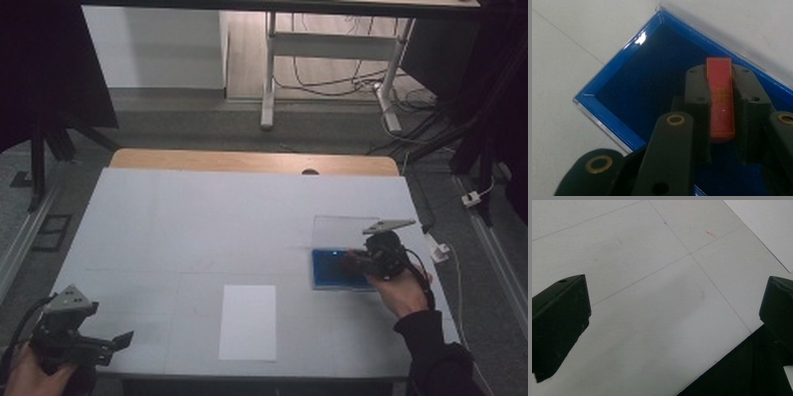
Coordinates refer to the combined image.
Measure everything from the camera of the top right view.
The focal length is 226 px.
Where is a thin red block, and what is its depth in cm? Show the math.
Location: (720, 100)
Endpoints: (718, 58), (723, 141)
Span in the image = √((723 − 718)² + (141 − 58)²) = 83 px
Actual span ≈ 3.6 cm
Depth = focal length × actual span / span in the image = 226 × 3.6 / 83 = 9.8 cm
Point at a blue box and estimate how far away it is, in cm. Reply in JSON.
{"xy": [634, 82], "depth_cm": 14.1}
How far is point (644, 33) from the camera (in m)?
0.153
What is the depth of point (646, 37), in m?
0.153
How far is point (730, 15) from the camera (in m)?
0.175
